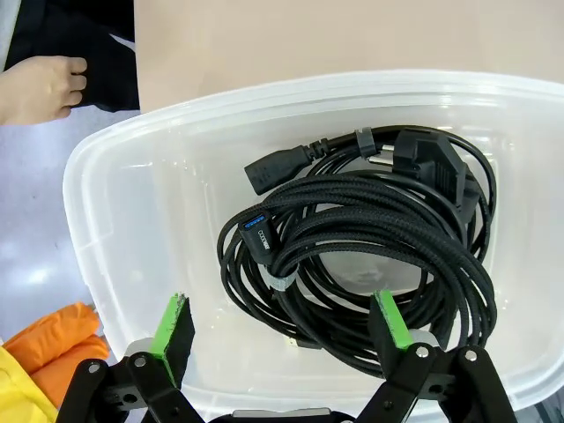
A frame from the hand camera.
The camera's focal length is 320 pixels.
Prompt: Which object has the greater depth, the point at 467,175 or the point at 350,163?
Response: The point at 350,163.

Prompt: Along the viewing direction, how far away is the point at 203,165 in mm?
Response: 246 millimetres.

Prompt: From this vantage point, how far off is the point at 181,171 in mm?
Response: 247 millimetres.

Prompt: Quick check: how far is the point at 203,165 from the point at 181,171 in mm?
Response: 18 millimetres.

